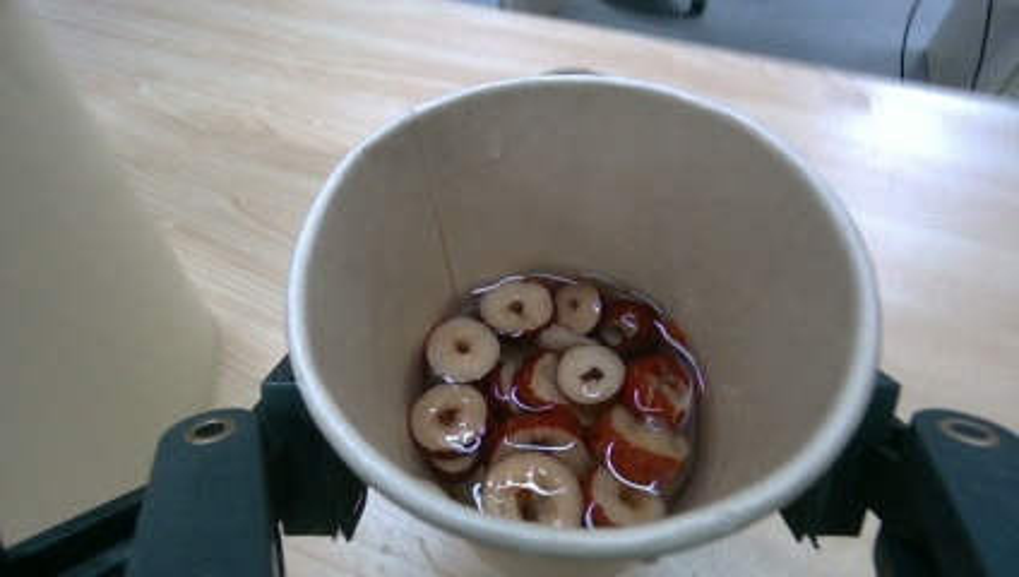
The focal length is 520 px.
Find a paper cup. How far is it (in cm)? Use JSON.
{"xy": [582, 191], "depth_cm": 12.0}
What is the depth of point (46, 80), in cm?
11.3
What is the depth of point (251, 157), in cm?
26.2
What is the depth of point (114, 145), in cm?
27.0
